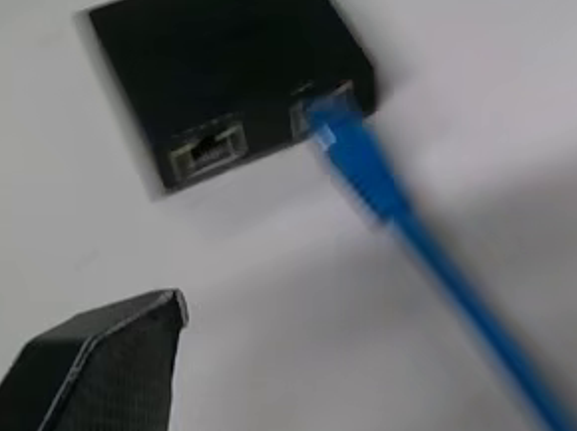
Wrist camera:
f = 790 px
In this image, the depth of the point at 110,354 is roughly 79 mm.
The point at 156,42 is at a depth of 171 mm.
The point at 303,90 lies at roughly 162 mm from the camera.
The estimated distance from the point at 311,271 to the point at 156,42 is 58 mm.
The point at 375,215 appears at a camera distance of 163 mm.
